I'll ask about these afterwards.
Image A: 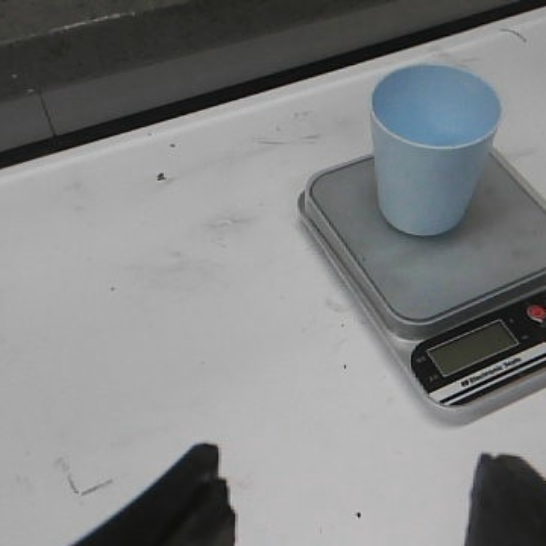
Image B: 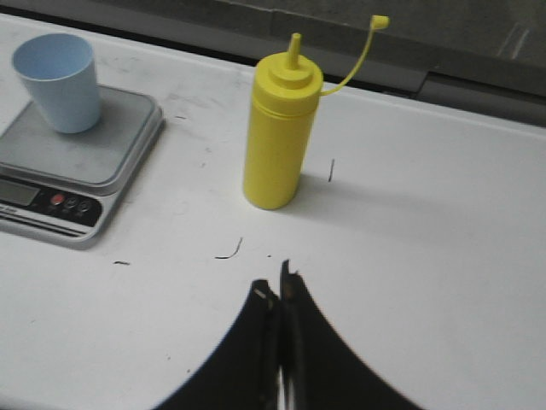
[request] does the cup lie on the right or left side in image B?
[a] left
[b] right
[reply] a
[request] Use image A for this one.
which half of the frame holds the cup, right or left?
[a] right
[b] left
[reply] a
